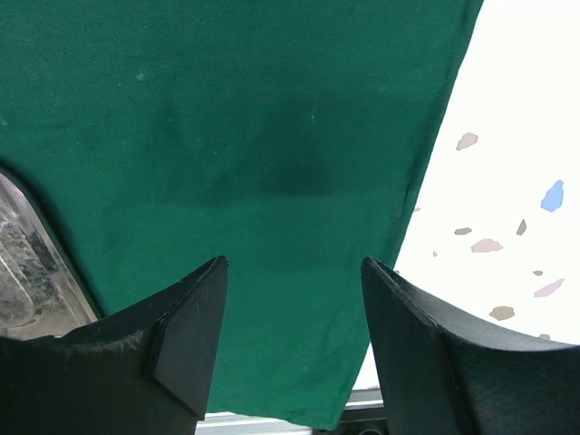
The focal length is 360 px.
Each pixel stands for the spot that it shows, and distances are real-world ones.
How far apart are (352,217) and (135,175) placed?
0.364 ft

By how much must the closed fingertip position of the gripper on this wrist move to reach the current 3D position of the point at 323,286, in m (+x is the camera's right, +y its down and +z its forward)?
(0.018, 0.022, 0.073)

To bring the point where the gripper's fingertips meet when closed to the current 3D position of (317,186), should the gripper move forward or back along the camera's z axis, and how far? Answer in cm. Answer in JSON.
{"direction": "forward", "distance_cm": 2.9}

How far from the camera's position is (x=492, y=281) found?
9.31 inches

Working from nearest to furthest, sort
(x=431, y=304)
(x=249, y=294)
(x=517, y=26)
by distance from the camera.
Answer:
(x=431, y=304) → (x=517, y=26) → (x=249, y=294)

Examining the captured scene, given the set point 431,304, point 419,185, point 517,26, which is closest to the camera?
point 431,304

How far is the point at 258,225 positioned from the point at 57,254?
10.8 cm

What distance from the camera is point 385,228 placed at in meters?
0.198

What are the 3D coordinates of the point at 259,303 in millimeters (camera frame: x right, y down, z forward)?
(-24, 51, 226)

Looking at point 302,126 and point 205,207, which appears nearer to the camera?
point 302,126

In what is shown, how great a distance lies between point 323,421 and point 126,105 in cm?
30.1

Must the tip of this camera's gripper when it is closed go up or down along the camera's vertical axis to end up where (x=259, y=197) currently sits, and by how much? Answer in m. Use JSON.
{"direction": "up", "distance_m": 0.031}

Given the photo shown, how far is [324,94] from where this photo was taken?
0.499 ft

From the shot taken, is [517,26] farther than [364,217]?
No

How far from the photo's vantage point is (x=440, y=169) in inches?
7.19

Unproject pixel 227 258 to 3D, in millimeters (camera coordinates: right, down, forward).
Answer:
(-39, 20, 202)

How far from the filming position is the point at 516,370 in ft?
0.158

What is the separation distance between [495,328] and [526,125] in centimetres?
13.8

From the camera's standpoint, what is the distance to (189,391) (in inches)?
3.83

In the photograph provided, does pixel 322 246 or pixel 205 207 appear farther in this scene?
pixel 322 246

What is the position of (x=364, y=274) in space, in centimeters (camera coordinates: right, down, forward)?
(2.7, 2.0, 14.3)

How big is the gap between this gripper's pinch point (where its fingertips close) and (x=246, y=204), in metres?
0.049

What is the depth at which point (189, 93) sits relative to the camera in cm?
14.7

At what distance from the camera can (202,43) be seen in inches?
5.38

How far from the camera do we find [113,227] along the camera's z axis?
0.602 feet

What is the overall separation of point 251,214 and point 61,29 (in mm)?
108

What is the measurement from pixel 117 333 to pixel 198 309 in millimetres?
34
